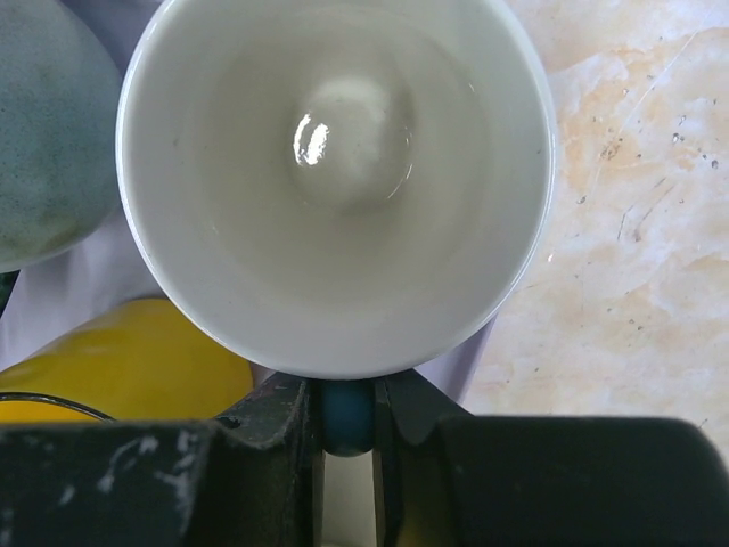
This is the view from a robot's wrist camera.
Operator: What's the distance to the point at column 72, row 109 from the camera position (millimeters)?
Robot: Around 125 mm.
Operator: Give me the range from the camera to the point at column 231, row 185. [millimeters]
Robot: Around 116 mm.
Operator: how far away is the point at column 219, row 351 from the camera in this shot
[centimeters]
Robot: Around 18.1 cm.
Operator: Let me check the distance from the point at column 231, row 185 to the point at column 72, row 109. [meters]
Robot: Around 0.054 m.
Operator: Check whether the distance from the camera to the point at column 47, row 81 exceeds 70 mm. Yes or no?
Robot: Yes.
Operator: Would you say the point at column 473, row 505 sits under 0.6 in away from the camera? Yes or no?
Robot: No.
